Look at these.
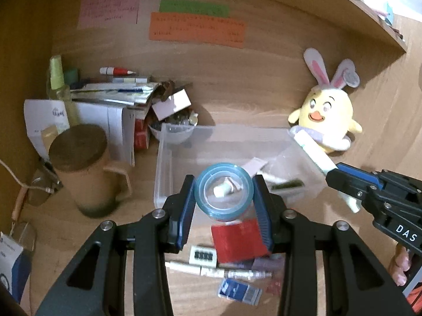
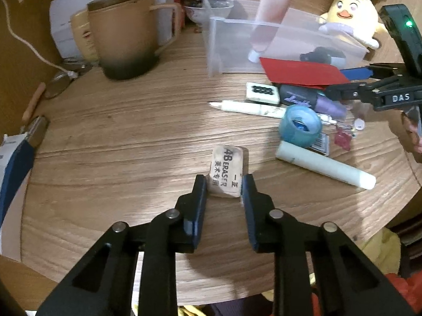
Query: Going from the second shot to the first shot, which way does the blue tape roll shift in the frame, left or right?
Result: left
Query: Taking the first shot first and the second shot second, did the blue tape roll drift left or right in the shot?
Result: right
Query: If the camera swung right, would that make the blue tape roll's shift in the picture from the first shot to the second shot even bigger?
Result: no
